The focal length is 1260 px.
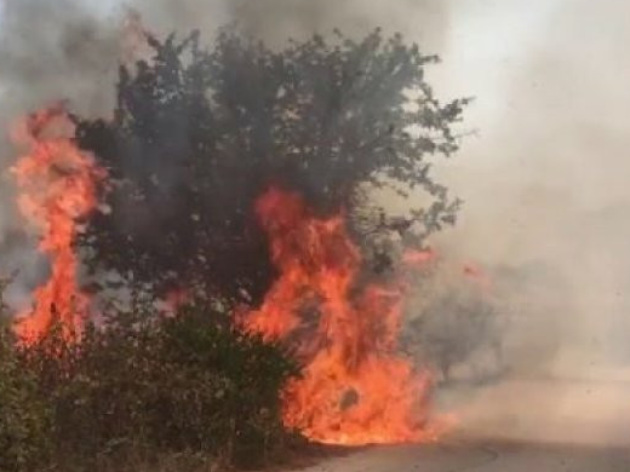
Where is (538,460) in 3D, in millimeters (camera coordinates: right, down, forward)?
(2224, 2267, 13088)

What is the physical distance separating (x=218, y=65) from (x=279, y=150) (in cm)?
131

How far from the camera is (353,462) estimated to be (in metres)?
12.0

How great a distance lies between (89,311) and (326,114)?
12.6 feet

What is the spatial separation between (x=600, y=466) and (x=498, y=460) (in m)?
0.96

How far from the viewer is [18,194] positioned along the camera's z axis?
16340mm

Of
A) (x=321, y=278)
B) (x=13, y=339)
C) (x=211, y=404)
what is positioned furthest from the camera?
(x=321, y=278)

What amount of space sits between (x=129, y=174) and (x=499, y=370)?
11681 millimetres

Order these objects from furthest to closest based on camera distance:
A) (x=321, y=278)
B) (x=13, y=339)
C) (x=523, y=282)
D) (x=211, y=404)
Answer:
(x=523, y=282), (x=321, y=278), (x=211, y=404), (x=13, y=339)

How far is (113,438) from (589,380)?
68.6ft

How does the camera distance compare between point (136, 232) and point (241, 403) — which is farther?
point (136, 232)

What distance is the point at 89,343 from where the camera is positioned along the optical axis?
31.5ft

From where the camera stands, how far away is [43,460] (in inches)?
302

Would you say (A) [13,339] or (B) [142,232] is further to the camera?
(B) [142,232]

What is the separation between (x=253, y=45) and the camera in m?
15.6

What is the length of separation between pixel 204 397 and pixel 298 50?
6.06m

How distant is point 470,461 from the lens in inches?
493

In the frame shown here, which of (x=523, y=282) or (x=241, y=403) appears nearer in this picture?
(x=241, y=403)

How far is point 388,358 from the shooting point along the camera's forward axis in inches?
624

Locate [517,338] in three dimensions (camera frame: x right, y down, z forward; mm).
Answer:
(3986, 2044, 25855)

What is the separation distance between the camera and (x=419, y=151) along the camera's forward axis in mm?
15508

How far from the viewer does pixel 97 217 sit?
50.1ft

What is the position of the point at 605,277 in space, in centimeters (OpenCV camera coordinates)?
(596, 88, 2730)
